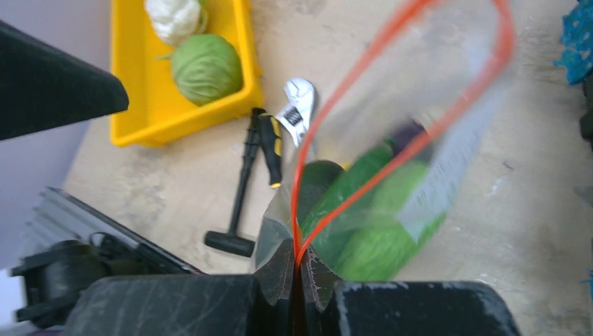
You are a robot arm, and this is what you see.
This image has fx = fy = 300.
Q1. the camera and point 426,266 less than 180 mm apart?
A1. no

Q2. Could you check if point 381,131 is closer to the camera than 700 mm?
A2. yes

Q3. How far does the camera sit from point 85,283, in millimeters? Tell me briefly.
A3. Somewhere near 335 mm.

